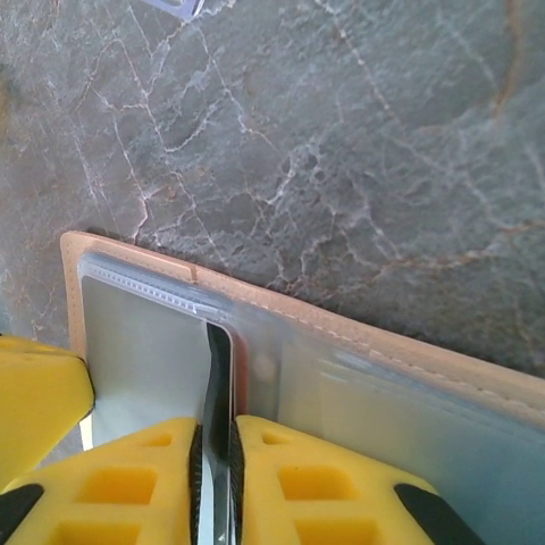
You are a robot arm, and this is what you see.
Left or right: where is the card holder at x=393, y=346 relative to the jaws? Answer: The card holder at x=393, y=346 is positioned to the gripper's right.
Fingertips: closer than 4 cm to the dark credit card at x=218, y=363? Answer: Yes
